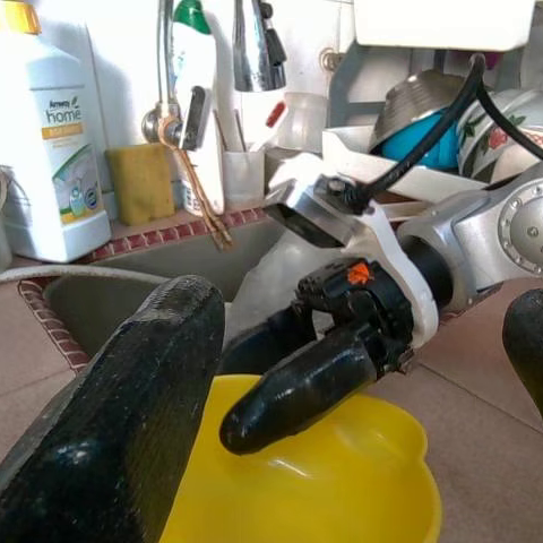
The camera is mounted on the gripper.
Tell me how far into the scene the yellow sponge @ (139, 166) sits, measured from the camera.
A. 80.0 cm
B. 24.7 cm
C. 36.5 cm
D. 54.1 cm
D
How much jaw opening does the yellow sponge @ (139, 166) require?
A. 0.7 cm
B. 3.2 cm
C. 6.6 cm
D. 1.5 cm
C
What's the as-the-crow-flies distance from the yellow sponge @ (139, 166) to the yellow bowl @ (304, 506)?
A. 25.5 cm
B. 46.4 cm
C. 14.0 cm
B
